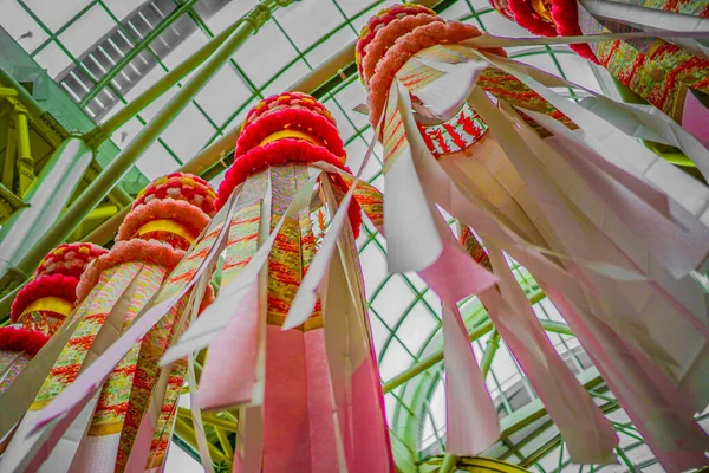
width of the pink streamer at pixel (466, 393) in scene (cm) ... 17
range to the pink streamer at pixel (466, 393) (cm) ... 407
